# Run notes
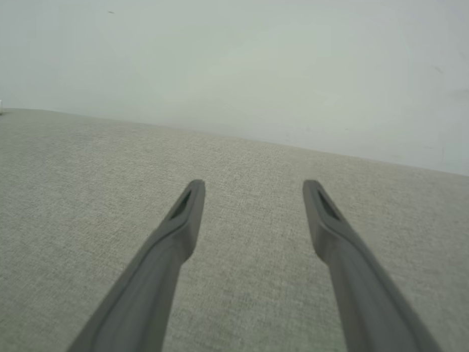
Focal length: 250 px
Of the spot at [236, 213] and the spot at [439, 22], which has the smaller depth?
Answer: the spot at [236, 213]
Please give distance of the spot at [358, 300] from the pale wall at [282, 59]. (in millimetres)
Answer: 442 mm
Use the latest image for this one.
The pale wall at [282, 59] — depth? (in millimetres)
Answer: 427 mm
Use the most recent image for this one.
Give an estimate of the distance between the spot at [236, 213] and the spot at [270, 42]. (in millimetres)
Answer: 351 mm
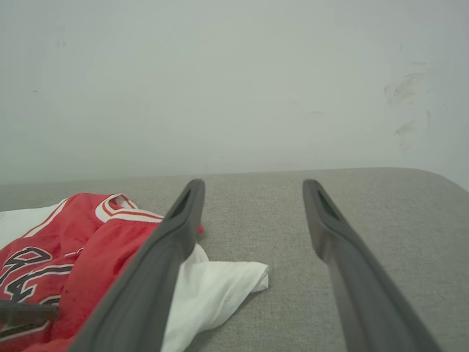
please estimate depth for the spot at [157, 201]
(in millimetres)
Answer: 379 mm
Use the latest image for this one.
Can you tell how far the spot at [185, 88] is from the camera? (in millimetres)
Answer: 559 mm
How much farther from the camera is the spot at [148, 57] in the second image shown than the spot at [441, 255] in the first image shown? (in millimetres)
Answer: 374 mm
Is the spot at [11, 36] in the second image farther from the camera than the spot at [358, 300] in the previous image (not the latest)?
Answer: yep
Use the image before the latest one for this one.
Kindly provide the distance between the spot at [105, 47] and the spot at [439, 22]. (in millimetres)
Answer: 627 mm
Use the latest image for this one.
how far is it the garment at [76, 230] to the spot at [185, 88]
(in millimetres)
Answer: 383 mm
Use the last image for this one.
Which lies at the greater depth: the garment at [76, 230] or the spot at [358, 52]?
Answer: the spot at [358, 52]
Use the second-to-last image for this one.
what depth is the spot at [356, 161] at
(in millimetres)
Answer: 289 mm
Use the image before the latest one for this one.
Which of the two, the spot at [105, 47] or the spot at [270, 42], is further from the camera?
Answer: the spot at [105, 47]
